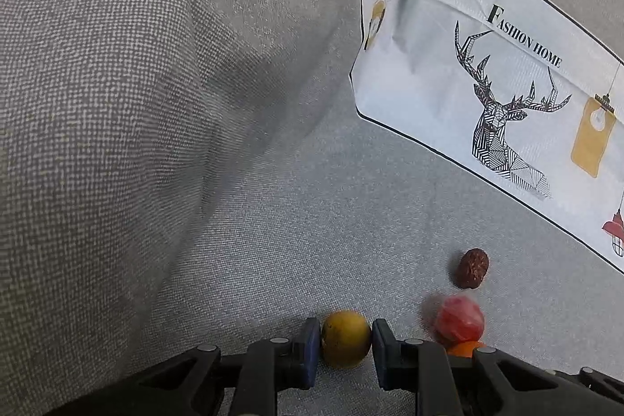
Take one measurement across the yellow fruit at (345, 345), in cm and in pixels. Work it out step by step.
True size ≈ 2.6 cm
Opposite edges: (345, 310), (345, 368)
Size in pixels = 368 - 310 = 58 px
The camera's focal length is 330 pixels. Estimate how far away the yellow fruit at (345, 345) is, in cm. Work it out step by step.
Distance = focal length * true size / size in pixels = 330 * 2.6 / 58 = 14.8 cm
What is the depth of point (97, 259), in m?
0.059
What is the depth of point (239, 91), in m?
0.119
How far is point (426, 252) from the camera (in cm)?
24.0
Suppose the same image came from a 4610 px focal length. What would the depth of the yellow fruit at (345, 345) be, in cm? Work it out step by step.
Distance = focal length * true size / size in pixels = 4610 * 2.6 / 58 = 206.7 cm
